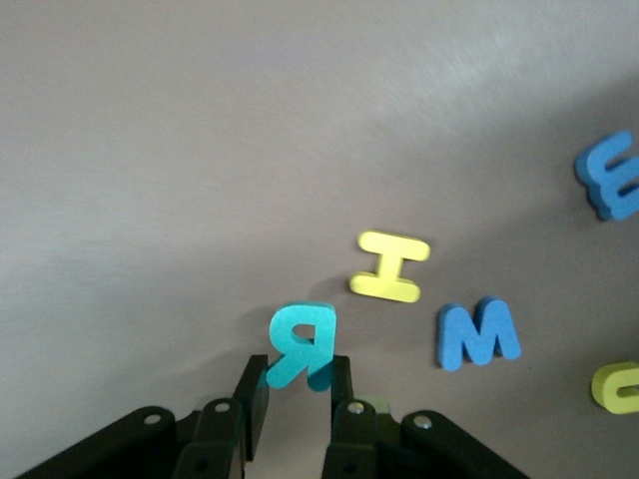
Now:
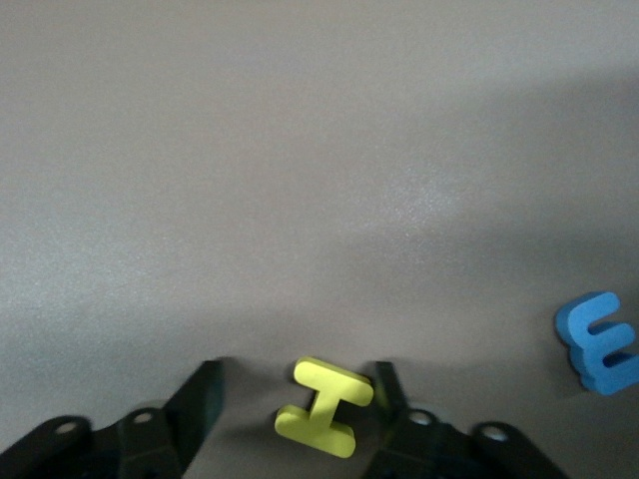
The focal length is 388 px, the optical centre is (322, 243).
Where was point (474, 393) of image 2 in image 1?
[510, 237]
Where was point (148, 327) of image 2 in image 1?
[230, 228]
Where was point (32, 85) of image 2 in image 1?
[69, 24]
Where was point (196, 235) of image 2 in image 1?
[253, 142]
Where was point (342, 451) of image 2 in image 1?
[409, 298]
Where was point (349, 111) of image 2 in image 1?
out of view
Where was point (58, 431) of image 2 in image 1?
on the gripper
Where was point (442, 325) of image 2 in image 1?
[478, 185]
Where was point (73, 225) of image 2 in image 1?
[144, 152]
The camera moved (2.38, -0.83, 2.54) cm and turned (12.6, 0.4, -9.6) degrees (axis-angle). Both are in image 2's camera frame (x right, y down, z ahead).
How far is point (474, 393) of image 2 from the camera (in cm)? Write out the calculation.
Same point in image 1: (510, 237)
Lens distortion: small
Without the rotation = (510, 237) rotated by (-12.6, -0.4, 9.6) degrees = (503, 355)
Shift in y = 355 - 393 = -38 px
Pixels from centre = 355 - 243 = 112 px
Depth = (focal length · move down - pixels from centre · move ahead) / shift = (388 · (-0.83) - 112 · 2.54) / (-38) = (-322.04 - 284.48) / (-38) = -606.52 / (-38) = 16.0 cm
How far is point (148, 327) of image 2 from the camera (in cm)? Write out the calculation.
Same point in image 1: (230, 228)
Lens distortion: small
Without the rotation = (230, 228) rotated by (-12.6, -0.4, 9.6) degrees = (223, 298)
Shift in x = 223 - 148 = 75 px
Pixels from centre = 223 - 322 = -99 px
Depth = (focal length · move right - pixels from centre · move ahead) / shift = (388 · 2.38 - (-99) · 2.54) / 75 = (923.44 - (-251.46)) / 75 = 1174.9 / 75 = 15.7 cm
